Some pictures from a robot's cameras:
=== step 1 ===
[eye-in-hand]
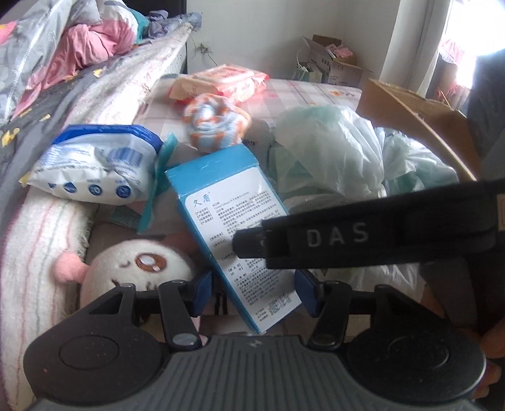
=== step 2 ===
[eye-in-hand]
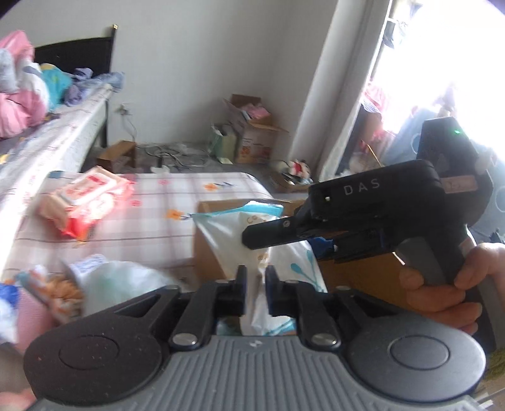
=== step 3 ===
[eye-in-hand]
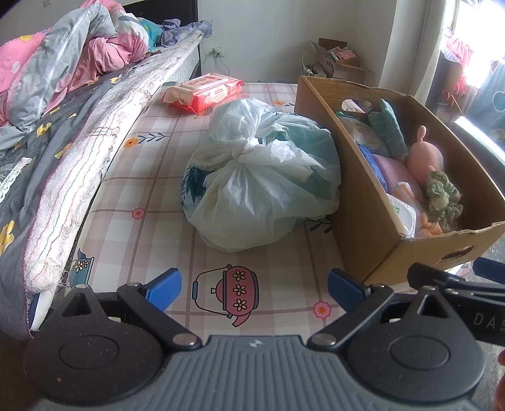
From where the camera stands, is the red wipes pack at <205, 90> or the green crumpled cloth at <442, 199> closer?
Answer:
the green crumpled cloth
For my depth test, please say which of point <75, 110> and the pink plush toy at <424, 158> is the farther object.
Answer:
point <75, 110>
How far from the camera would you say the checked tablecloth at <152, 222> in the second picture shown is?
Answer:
43 cm
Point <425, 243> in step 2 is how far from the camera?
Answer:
12 cm
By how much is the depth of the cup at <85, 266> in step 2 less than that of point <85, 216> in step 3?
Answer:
7 cm
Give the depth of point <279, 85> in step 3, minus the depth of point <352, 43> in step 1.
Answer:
-76 cm
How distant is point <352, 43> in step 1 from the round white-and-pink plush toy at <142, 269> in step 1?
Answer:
212 cm
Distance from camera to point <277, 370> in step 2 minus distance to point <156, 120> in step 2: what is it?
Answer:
-161 cm
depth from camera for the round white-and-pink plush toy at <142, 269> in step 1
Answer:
13 cm
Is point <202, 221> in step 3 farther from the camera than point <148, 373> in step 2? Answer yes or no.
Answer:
yes
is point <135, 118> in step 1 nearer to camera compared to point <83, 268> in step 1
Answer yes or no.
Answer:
no
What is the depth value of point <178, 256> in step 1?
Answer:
15 cm
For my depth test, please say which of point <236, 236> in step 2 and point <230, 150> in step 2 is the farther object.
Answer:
point <230, 150> in step 2
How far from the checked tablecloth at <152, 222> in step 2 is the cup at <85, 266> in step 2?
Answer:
20 cm
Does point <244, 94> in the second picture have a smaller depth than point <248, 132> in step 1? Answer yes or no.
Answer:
no
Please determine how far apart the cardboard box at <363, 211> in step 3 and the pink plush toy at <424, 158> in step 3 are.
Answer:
22 cm
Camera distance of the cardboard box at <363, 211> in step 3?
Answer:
23 cm
